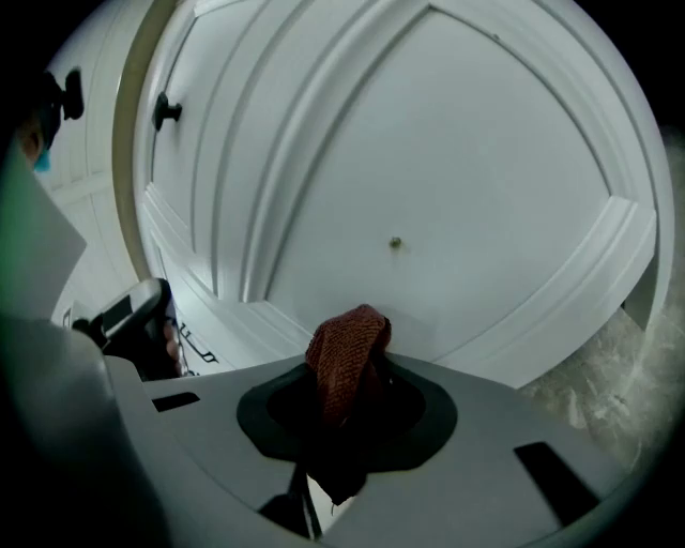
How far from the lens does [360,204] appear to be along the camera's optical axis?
2.62 inches

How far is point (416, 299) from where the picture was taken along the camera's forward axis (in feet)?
0.254

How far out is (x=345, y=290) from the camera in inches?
3.49

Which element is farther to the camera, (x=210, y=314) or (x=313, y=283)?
(x=210, y=314)

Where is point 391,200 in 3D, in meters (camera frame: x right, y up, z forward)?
(0.018, 0.029, 0.062)

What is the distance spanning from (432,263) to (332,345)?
2.42 inches

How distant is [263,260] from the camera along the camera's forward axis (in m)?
0.091

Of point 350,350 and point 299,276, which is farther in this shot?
point 299,276

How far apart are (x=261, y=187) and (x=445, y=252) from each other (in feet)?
0.298

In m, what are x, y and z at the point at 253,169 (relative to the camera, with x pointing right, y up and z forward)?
(-0.046, 0.050, 0.065)

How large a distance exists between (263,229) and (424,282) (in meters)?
0.087

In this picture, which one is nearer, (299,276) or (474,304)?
(474,304)

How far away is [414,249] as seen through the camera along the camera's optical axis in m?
0.068

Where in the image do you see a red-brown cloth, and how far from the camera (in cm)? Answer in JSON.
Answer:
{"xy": [345, 354], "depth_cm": 7.2}

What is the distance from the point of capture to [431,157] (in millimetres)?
49

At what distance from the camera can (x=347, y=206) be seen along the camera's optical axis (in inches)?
2.69

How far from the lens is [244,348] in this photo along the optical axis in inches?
6.80
